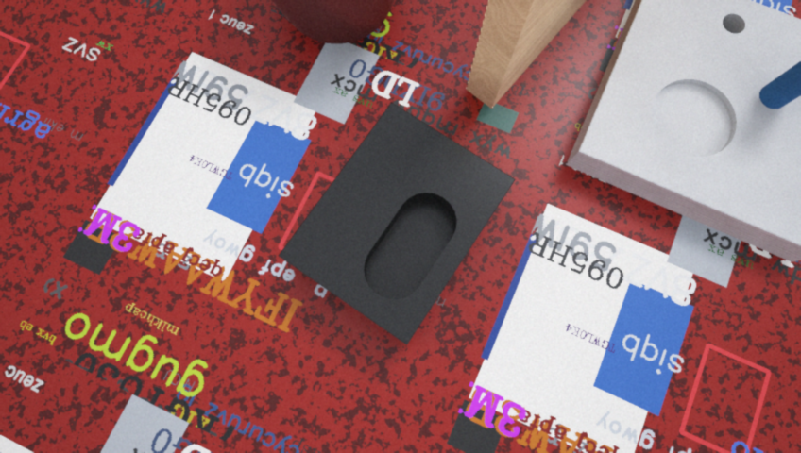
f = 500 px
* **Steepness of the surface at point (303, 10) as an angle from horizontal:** 83°
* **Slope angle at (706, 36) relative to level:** 0°
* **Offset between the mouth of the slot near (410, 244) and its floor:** 16 millimetres
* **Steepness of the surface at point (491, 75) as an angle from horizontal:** 90°
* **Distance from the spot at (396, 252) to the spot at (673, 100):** 191 millimetres
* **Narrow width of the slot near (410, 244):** 32 millimetres
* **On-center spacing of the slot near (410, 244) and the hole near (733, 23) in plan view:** 244 millimetres
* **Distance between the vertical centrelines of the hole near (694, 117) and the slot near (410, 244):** 184 millimetres
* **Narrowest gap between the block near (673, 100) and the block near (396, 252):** 44 millimetres
